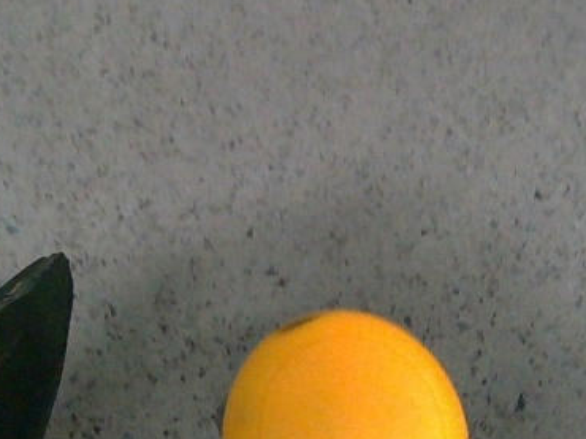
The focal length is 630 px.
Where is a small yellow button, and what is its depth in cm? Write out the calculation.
Position in the image: (346, 408)
Opposite edges: (225, 408), (463, 408)
Size in pixels = 463 - 225 = 238 px
Physical size ≈ 3.6 cm
Distance from the camera = focal length · physical size / size in pixels = 630 · 3.6 / 238 = 9.5 cm
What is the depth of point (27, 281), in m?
0.088
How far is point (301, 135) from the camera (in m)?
0.214
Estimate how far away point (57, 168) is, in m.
0.197
